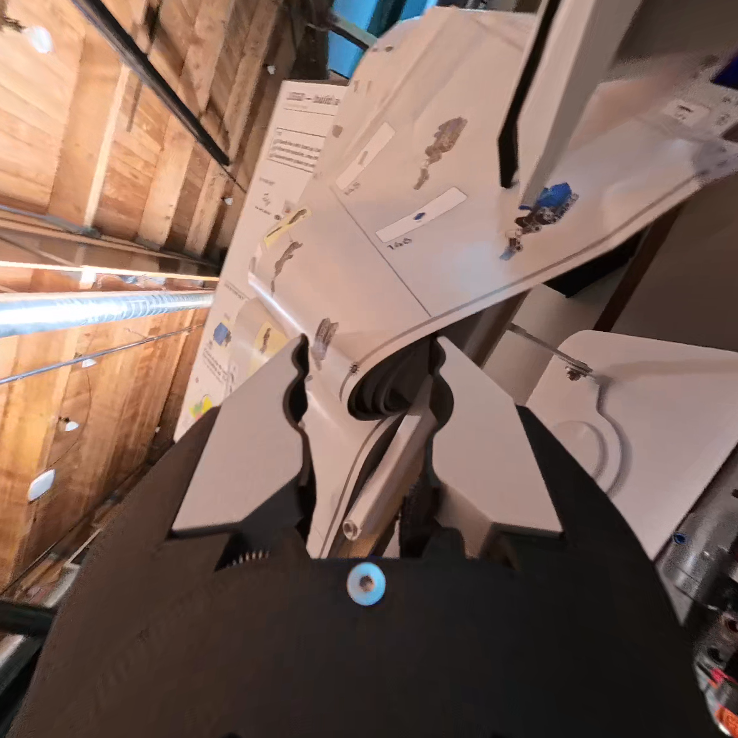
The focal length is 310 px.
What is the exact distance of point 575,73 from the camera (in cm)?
8.9

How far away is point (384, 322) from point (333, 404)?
0.08 meters

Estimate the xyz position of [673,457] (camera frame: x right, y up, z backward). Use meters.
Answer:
(0.203, -0.059, -0.206)

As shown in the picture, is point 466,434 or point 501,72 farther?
point 501,72

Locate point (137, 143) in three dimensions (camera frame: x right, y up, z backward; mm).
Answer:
(-2434, 2369, -3259)

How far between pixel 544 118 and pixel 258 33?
6.55m

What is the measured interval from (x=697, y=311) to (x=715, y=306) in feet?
0.04

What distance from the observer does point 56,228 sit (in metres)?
2.58

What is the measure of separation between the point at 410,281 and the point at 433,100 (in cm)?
13.8

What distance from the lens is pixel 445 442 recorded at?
0.260 ft

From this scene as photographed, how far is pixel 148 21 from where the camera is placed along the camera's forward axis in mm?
2809

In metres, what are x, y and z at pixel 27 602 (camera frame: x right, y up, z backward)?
(-4.381, -2.987, -3.967)

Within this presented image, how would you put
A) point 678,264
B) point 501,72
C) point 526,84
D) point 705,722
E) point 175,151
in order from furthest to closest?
point 175,151 > point 678,264 > point 501,72 > point 526,84 > point 705,722

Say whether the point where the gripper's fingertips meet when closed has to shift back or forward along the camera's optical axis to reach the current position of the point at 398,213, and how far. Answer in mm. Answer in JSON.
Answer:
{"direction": "forward", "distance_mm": 43}

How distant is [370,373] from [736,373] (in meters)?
0.23

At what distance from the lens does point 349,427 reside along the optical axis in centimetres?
21.0

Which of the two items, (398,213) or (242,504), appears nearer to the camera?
(242,504)

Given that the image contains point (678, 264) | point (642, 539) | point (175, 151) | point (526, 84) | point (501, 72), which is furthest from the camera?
point (175, 151)

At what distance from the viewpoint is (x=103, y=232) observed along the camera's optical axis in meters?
3.28

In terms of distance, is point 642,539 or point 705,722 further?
point 642,539

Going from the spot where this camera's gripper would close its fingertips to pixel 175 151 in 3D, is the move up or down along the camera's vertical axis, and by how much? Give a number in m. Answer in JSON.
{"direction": "up", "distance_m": 2.551}

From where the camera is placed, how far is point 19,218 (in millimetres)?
2233

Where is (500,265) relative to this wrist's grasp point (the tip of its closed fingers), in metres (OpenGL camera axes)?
(0.061, 0.033, 0.008)

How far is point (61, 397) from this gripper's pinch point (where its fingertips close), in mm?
4203

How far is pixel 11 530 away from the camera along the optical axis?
3279mm

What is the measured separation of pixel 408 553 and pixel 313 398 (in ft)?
0.67

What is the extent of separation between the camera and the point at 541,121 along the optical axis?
0.10 meters
